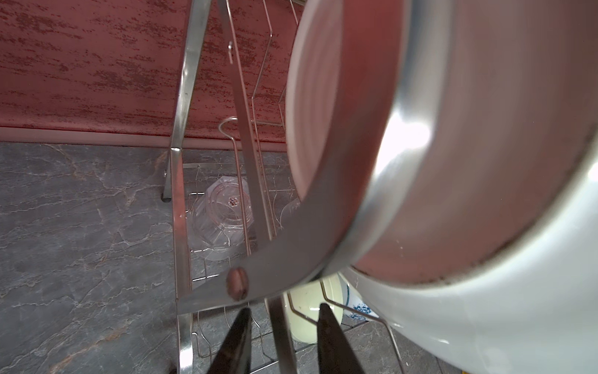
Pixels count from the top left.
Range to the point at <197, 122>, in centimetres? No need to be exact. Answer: 44 centimetres
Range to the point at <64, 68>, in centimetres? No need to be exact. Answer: 28 centimetres
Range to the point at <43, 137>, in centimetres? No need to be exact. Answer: 33 centimetres
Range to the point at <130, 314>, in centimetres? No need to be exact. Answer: 31 centimetres
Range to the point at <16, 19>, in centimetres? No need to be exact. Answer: 22 centimetres
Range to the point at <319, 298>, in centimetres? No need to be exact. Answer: 31 centimetres
